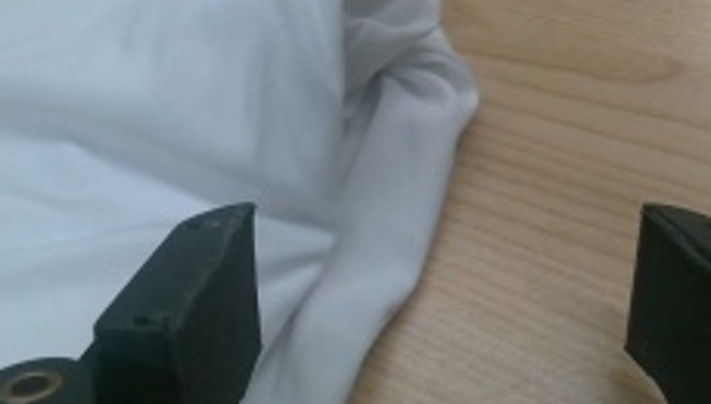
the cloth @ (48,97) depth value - 12.4 centimeters
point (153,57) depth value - 12.1 centimeters
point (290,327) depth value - 10.3 centimeters
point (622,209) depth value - 12.4 centimeters
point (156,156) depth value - 11.5 centimeters
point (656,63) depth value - 14.0 centimeters
